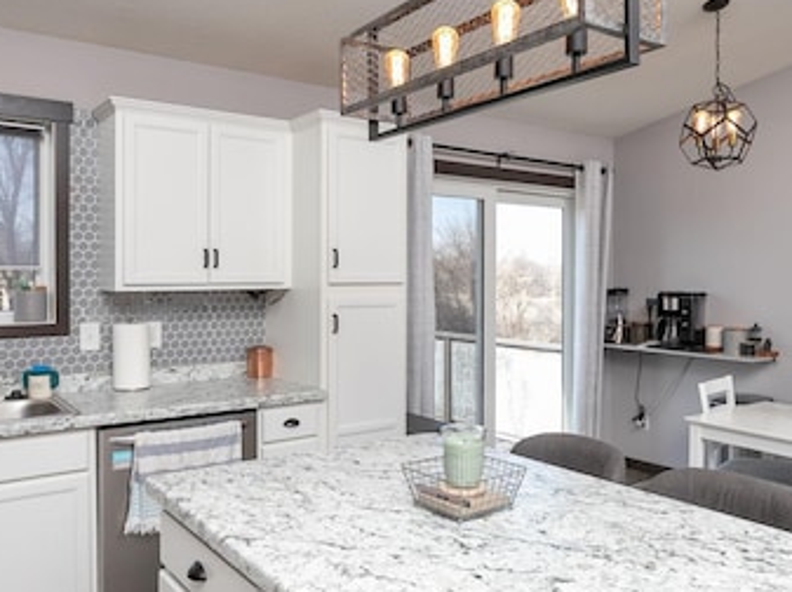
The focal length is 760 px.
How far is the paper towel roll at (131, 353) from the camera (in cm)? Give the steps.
Edges: (131, 322), (131, 391)
Real size ≈ 29.7 cm
Size in the image = 391 − 322 = 69 px
Depth = focal length × real size / size in the image = 760 × 29.7 / 69 = 327.1 cm
